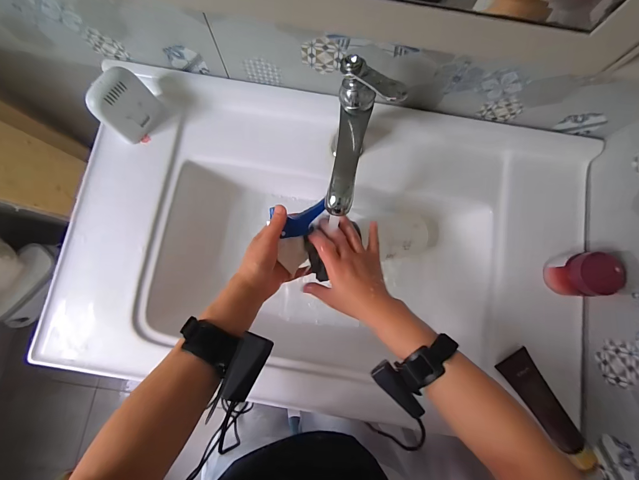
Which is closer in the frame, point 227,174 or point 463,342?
point 463,342

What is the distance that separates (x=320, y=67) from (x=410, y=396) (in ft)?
1.474

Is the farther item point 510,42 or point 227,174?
point 227,174

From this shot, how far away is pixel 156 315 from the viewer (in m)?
0.468

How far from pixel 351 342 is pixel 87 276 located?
445 millimetres

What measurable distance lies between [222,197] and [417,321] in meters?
0.386

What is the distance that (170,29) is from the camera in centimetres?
41.2

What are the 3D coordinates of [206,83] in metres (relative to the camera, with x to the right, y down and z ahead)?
(-0.184, -0.256, 0.498)

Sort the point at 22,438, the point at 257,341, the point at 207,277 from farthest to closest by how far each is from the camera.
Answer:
the point at 22,438 > the point at 207,277 > the point at 257,341

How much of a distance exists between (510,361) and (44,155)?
3.314ft

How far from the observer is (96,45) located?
0.454 metres

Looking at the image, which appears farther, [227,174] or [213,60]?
[227,174]

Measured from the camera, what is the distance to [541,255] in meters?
0.506

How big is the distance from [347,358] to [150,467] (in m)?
0.364

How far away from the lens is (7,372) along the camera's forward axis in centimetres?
114.9

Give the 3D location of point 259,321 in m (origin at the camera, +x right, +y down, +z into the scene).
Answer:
(-0.111, 0.153, 0.570)

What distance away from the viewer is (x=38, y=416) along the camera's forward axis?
4.059 ft

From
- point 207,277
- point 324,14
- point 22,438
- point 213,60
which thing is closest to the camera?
point 324,14

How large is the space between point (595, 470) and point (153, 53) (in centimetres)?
84.4

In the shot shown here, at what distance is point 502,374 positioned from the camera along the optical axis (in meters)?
0.437

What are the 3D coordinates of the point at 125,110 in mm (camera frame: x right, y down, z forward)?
(-283, -189, 444)

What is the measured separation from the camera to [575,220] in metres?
0.489

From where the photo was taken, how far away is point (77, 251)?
0.460 metres
